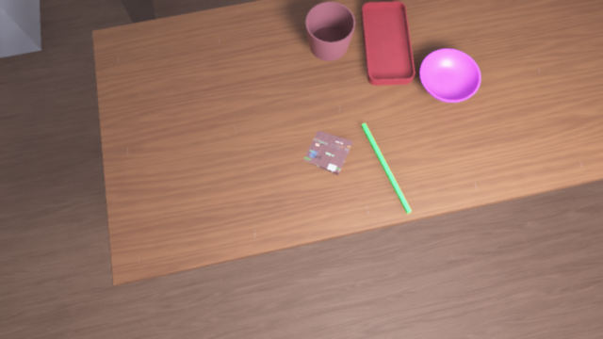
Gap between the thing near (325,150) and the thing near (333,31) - 19.7 centimeters
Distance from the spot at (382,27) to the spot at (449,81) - 22.9 centimeters
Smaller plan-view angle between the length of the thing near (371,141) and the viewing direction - 23 degrees
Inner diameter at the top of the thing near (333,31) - 11.5 centimeters
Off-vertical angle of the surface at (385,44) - 90 degrees
